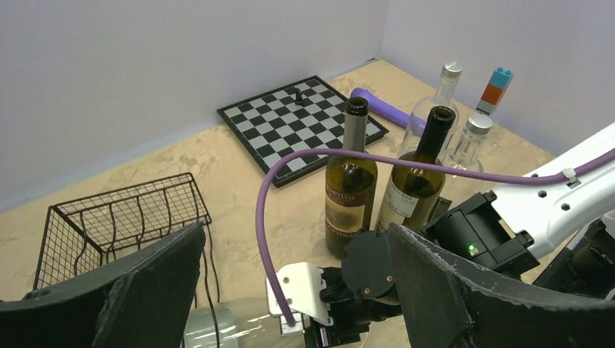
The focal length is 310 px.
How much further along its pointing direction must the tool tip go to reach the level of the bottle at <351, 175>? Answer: 19.7 cm.
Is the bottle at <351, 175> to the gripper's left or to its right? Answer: Right.
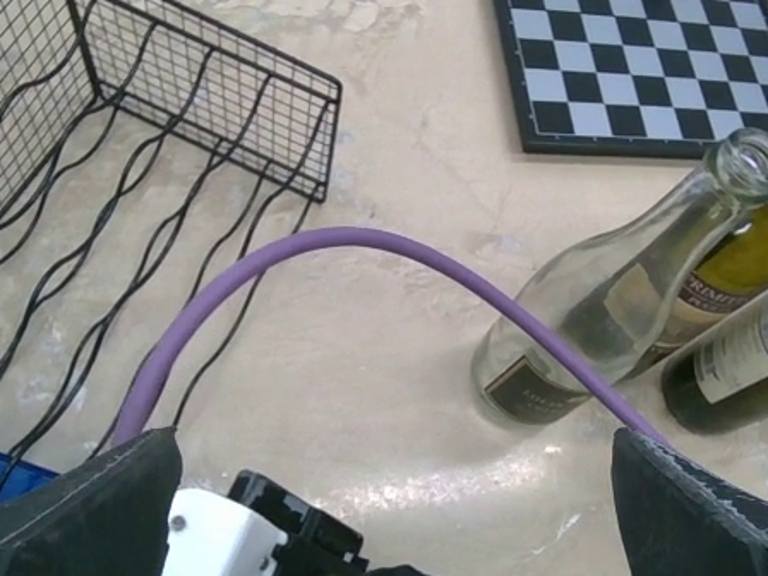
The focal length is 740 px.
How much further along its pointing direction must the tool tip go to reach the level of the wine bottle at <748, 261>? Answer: 21.9 cm.
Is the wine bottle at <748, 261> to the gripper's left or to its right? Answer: Right.
